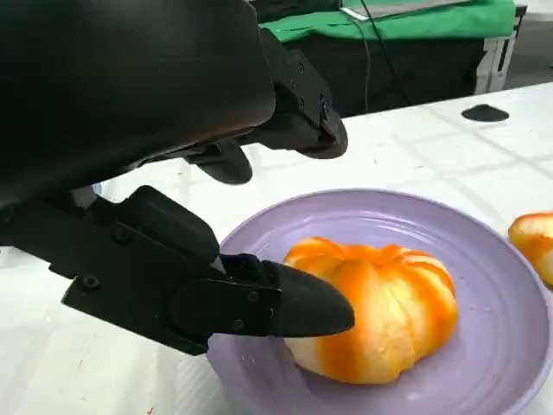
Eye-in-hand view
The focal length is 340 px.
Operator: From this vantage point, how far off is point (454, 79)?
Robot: roughly 71.3 cm
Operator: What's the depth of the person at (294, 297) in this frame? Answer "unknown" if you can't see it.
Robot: unknown
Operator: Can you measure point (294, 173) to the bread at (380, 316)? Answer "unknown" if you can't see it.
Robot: roughly 26.1 cm
